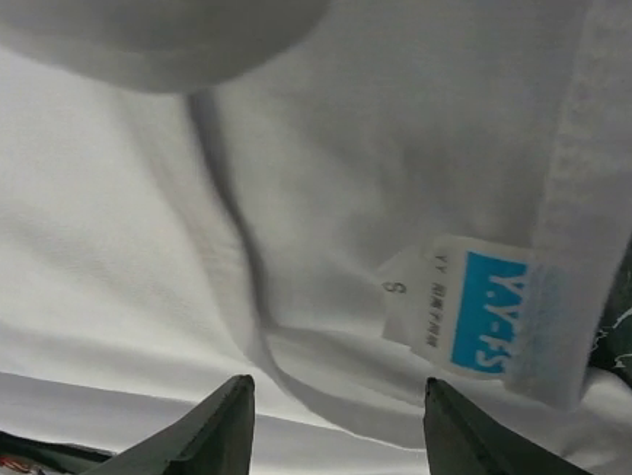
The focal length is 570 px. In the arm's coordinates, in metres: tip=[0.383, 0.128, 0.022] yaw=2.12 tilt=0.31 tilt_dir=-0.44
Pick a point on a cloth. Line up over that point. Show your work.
Cloth: at (98, 249)
Spot straight below the gripper: (347, 349)
Offset right in the picture ≈ -0.065 m
Offset up in the picture ≈ 0.022 m
Picture right, in the arm's axes = (cos(yaw), sin(yaw)) = (cos(2.12), sin(2.12)) = (-0.522, 0.853)
Picture up, in the arm's axes = (-sin(yaw), cos(yaw)) = (-0.853, -0.522)
Move = offset right * picture right + offset up * picture up = -0.065 * (-0.522, 0.853) + 0.022 * (-0.853, -0.522) = (0.015, -0.067) m
Goal = tip + move = (0.383, 0.128) + (0.015, -0.067) = (0.398, 0.061) m
Length of the move = sqrt(0.015^2 + (-0.067)^2) = 0.069 m
Lined up before moving (within 0.02 m)? 0.069 >= 0.02, so no
